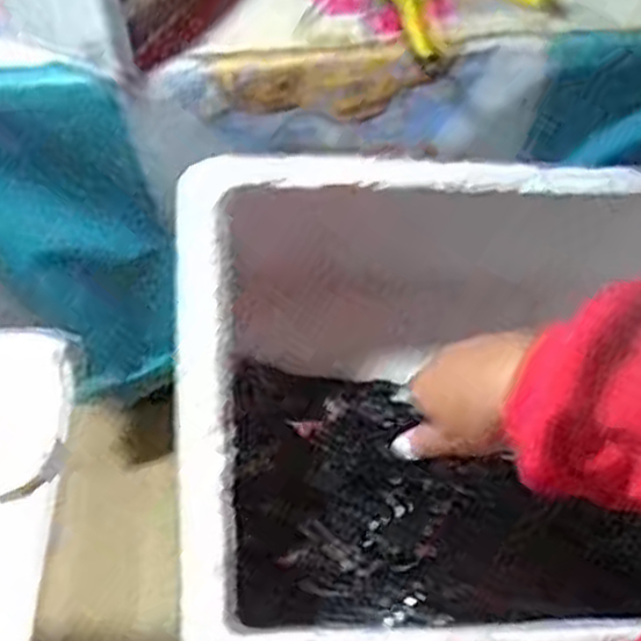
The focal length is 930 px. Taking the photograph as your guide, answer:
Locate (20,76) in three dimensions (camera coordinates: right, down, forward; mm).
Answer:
(-227, -183, 719)

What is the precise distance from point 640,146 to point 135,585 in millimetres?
697

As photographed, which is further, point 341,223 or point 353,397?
point 341,223

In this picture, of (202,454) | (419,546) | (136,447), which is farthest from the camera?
(136,447)

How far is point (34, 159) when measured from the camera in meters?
0.78

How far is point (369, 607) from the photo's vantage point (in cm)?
64.9

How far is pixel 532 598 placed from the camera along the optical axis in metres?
0.64

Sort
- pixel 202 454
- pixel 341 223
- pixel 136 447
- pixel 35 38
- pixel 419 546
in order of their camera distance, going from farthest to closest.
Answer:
pixel 136 447
pixel 341 223
pixel 35 38
pixel 419 546
pixel 202 454

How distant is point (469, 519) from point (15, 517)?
312 mm

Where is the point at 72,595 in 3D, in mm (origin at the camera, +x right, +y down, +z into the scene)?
(-281, 311, 1030)

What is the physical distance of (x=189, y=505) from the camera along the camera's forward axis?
58.2cm

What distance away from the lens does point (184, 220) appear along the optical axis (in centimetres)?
63.9

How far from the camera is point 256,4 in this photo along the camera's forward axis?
0.79 meters

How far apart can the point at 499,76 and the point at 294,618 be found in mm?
429

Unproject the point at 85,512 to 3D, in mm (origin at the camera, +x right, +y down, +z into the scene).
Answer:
(-269, 220, 1049)

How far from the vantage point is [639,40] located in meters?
0.71

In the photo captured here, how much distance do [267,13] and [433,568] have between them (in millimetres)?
461

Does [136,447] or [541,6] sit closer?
[541,6]

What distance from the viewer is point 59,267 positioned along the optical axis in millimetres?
860

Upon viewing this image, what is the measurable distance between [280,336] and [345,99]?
0.912 ft

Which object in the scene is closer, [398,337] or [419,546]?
[419,546]

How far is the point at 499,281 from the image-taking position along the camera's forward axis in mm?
894

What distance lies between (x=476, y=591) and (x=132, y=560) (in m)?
0.52
